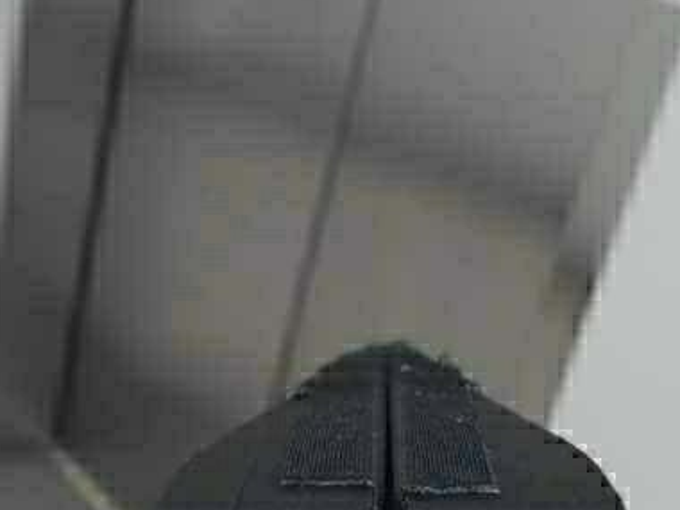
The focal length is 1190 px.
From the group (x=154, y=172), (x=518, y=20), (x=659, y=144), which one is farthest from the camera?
(x=154, y=172)

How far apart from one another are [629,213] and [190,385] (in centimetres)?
102.6

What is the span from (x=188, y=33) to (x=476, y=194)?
59.5cm

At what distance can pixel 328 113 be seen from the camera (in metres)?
1.553

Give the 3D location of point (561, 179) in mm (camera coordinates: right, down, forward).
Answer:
(237, -81, 1268)

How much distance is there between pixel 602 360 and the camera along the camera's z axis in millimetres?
957

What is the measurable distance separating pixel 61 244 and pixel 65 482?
1.420ft

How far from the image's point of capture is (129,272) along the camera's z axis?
1.920m

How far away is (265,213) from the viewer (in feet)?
5.439

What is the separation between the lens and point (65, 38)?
1.820 metres

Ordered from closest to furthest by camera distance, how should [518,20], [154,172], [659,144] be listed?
[659,144]
[518,20]
[154,172]

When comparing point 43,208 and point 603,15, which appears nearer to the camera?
point 603,15

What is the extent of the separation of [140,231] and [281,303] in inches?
13.78

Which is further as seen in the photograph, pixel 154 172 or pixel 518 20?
pixel 154 172

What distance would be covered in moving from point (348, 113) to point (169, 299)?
486 millimetres

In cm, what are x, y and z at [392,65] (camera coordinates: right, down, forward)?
(6.5, -23.2, 146.2)

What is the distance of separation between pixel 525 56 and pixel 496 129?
0.088 m

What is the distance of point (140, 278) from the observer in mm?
1900

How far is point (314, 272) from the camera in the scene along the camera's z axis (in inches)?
62.74

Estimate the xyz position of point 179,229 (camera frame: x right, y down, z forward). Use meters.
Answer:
(-0.241, -0.038, 1.809)

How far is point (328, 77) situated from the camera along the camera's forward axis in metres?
1.549

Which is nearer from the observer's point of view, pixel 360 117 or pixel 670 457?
pixel 670 457

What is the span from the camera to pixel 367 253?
4.959 feet
